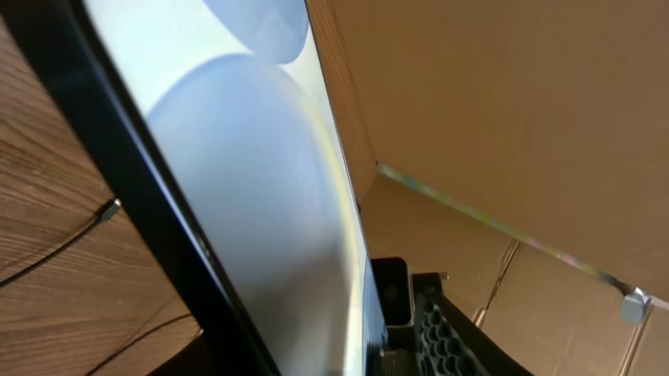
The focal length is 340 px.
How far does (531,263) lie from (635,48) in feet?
2.30

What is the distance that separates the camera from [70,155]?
11.95 inches

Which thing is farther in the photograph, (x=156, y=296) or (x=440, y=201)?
(x=440, y=201)

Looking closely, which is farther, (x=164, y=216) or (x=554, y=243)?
(x=554, y=243)

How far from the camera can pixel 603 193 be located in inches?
21.74

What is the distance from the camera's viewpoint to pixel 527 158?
0.58 m

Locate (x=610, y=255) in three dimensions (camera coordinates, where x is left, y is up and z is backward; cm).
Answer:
(-58.8, -14.2, -71.7)

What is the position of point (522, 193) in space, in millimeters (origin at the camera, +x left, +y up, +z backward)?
(-386, -10, -698)

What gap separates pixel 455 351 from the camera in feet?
0.21

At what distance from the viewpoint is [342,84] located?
64.7cm

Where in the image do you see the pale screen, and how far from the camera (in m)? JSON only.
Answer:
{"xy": [251, 188], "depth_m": 0.058}

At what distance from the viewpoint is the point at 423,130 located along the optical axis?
2.280 ft

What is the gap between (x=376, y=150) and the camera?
936 millimetres

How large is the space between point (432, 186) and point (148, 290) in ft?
2.35

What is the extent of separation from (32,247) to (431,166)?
0.73 metres

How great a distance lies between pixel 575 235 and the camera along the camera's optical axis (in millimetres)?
729

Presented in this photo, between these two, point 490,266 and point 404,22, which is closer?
point 404,22

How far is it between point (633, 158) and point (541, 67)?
19.0 cm
